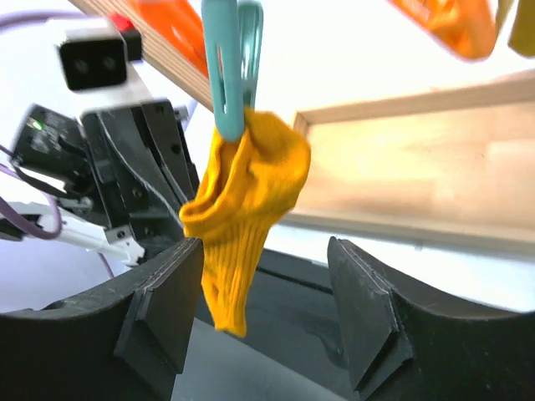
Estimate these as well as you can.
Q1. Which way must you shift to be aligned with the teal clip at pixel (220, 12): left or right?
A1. Left

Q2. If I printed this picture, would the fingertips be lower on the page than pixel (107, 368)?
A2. No

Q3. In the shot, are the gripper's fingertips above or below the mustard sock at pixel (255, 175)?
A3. Below

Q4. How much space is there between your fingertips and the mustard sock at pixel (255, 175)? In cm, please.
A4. Approximately 3.9 cm

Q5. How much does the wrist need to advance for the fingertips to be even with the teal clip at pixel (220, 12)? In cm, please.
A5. Approximately 5.8 cm

